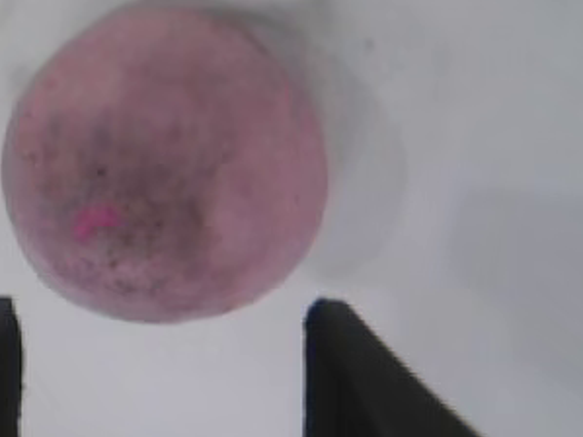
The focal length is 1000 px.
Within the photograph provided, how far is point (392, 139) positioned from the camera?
0.21m

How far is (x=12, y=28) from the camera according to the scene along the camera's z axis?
0.22 m

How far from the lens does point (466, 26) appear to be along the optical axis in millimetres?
201

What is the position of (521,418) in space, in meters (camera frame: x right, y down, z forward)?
(0.049, 0.043, 0.232)

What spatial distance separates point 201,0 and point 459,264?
3.07 inches

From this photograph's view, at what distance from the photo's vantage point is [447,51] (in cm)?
20.2

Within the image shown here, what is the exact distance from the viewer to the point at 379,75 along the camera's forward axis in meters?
0.20

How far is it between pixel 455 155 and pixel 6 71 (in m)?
0.10

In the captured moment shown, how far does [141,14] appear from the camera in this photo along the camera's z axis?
19.6 centimetres

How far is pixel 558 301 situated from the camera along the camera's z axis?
0.722 ft

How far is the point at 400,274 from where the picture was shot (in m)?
0.23

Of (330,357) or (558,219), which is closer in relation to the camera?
(330,357)

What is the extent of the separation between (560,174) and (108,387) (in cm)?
12.4

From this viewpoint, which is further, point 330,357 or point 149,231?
point 149,231

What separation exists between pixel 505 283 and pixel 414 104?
4.4cm

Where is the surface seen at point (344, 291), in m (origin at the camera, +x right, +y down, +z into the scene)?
(0.011, 0.016, 0.225)

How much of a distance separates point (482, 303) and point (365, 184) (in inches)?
1.39

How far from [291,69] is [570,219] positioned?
2.51 inches

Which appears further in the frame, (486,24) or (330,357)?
(486,24)

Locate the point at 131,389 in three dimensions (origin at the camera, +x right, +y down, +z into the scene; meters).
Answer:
(-0.041, 0.044, 0.260)

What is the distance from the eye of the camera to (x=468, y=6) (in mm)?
199
